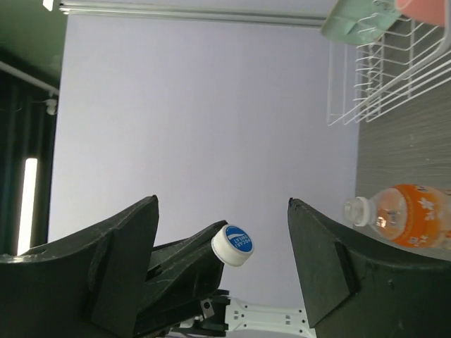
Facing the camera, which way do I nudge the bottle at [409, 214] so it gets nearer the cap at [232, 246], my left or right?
right
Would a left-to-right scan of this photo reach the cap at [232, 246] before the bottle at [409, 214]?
yes
